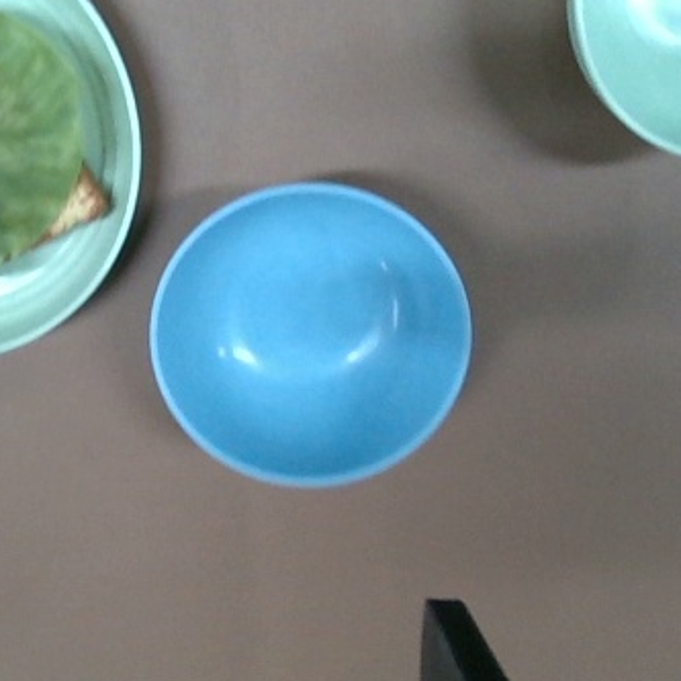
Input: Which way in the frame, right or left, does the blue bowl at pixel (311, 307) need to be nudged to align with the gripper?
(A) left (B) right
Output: A
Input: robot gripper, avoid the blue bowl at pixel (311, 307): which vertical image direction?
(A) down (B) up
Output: A
